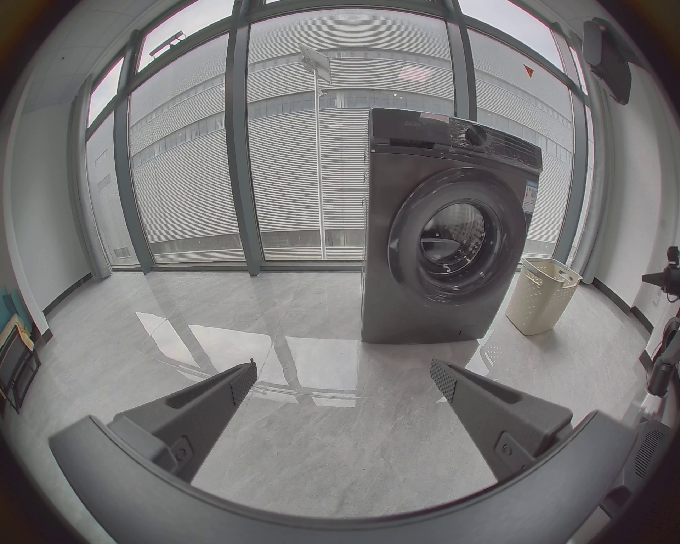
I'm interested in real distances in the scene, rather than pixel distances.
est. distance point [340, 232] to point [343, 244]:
96 mm.
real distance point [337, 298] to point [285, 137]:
1089 mm.
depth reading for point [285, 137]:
1012 mm.
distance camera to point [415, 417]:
476 mm.
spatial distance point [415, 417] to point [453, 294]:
447 mm.
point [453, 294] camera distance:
605 mm.
